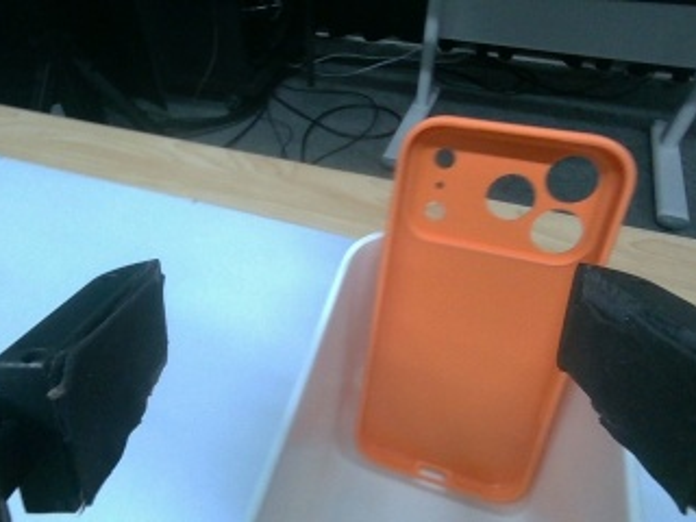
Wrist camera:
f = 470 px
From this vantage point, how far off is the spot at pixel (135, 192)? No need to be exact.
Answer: Around 14 in.
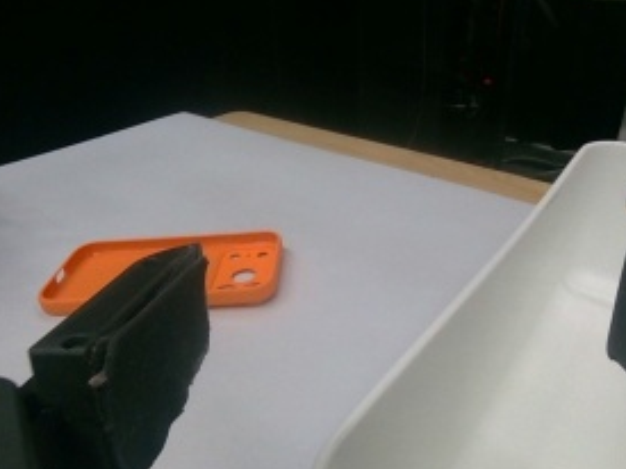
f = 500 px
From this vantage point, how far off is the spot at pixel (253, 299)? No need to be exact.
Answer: Around 13 in.
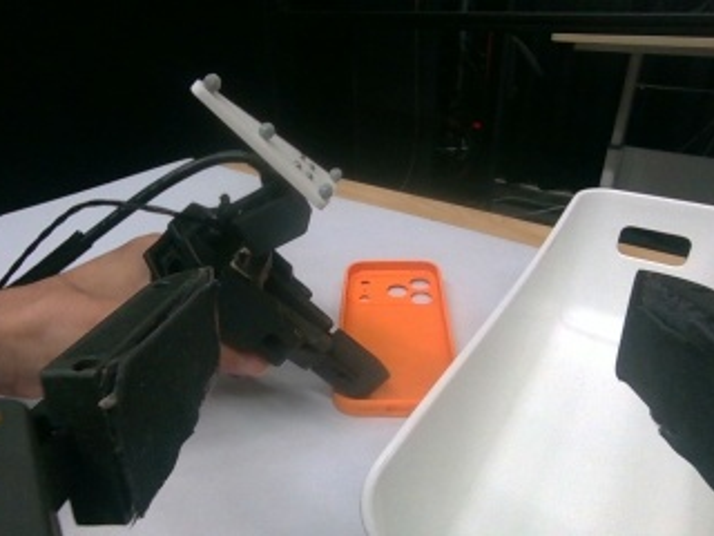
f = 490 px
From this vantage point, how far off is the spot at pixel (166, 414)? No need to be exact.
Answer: Around 3 in.
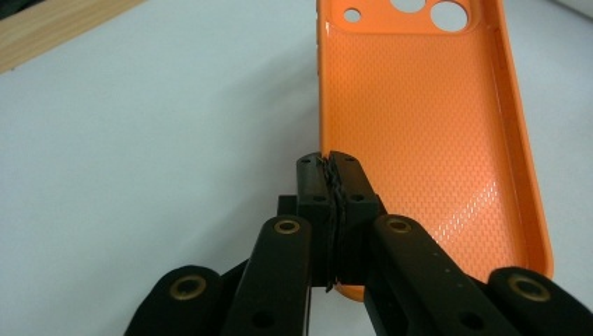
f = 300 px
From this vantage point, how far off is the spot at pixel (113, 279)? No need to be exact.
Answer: Around 6 in.
